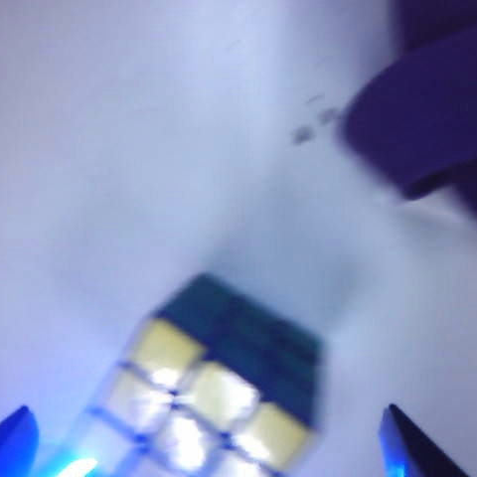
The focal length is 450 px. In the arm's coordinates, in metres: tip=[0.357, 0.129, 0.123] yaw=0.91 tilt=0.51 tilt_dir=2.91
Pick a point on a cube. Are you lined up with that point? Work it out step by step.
Cube: at (197, 398)
Where the gripper would land: (282, 308)
Error right in the image ≈ -0.016 m
Error up in the image ≈ -0.015 m
Image right, in the arm's axes = (cos(yaw), sin(yaw)) = (cos(0.91), sin(0.91)) = (0.614, 0.790)
Image up, in the arm's axes = (-sin(yaw), cos(yaw)) = (-0.790, 0.614)
Move = error right × image right + error up × image up = -0.016 × (0.614, 0.790) + (-0.015) × (-0.790, 0.614) = (0.002, -0.022) m
New position = tip + move = (0.357, 0.129) + (0.002, -0.022) = (0.359, 0.107) m
Distance to move = √(0.002² + (-0.022)²) = 0.022 m
Lined up (within 0.02 m)? 0.022 ≥ 0.02, so no
